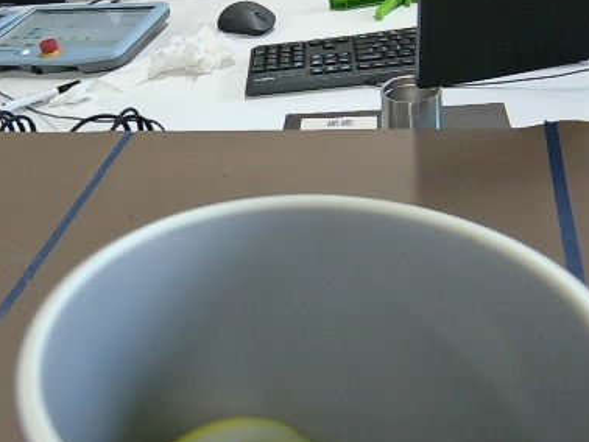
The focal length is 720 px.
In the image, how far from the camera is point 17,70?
113.6cm

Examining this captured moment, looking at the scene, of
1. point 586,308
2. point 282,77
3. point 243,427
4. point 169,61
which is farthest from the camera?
point 169,61

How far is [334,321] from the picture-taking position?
13.7 cm

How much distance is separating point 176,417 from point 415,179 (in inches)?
19.40

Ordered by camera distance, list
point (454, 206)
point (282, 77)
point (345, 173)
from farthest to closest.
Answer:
point (282, 77), point (345, 173), point (454, 206)

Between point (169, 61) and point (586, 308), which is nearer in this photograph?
point (586, 308)

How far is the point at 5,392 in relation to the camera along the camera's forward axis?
1.532 ft

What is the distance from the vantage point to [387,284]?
0.131 meters

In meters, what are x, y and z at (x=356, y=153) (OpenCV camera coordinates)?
(0.055, -0.061, 0.651)

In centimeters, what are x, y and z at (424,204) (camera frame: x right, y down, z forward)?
(10.1, -1.3, 57.9)

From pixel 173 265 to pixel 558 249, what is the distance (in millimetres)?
447

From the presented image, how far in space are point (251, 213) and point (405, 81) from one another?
60.0cm

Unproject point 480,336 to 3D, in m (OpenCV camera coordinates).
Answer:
(0.031, 0.019, 0.125)

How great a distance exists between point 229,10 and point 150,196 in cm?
64.0

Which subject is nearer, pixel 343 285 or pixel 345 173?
pixel 343 285

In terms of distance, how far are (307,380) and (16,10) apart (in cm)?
136.7

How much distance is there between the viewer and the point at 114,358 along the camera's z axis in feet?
0.393

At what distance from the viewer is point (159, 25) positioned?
3.925 feet

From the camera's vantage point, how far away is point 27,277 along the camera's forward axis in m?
0.560

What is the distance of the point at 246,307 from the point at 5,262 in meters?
0.501

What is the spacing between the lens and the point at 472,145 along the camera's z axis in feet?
2.096

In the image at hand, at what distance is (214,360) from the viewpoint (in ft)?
0.445

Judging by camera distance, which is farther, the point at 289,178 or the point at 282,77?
the point at 282,77
